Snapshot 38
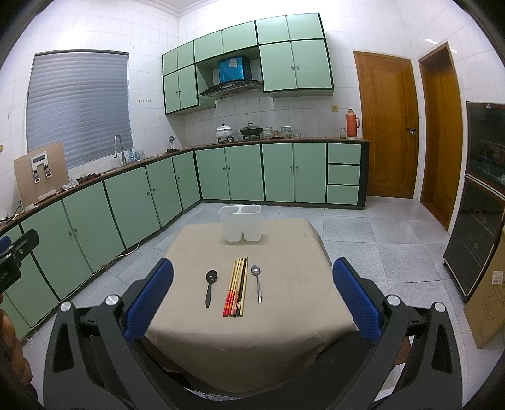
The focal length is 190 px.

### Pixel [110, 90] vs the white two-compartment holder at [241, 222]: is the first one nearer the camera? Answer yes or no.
no

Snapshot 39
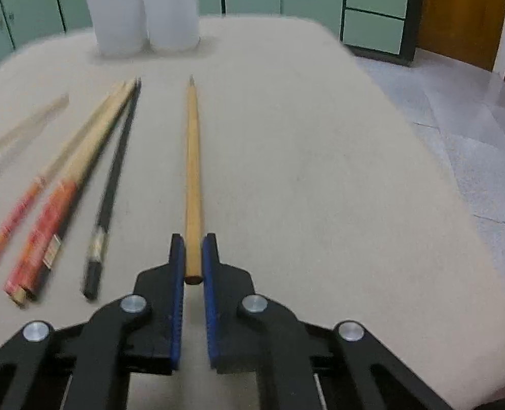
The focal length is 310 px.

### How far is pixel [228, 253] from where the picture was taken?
Roughly 16.5 cm from the viewpoint.

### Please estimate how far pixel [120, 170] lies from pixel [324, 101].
~19.0 cm

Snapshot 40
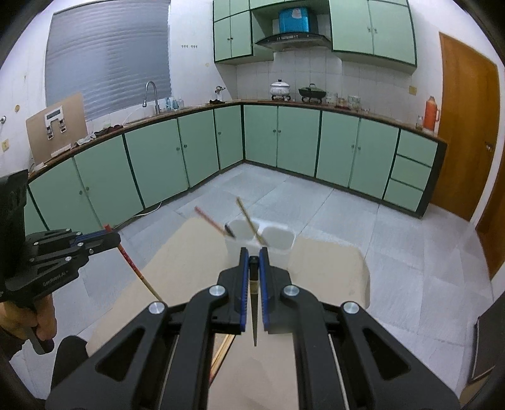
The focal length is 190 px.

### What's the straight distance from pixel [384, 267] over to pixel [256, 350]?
approx 109.0 cm

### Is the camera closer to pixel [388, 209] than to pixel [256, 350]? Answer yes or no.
no

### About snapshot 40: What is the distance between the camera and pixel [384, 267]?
99.4 cm or so.

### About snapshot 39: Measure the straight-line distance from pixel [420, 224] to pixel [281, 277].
9.9 cm

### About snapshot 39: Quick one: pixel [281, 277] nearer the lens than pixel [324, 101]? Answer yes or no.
yes

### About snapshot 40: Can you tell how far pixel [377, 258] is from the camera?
Roughly 107.0 cm.

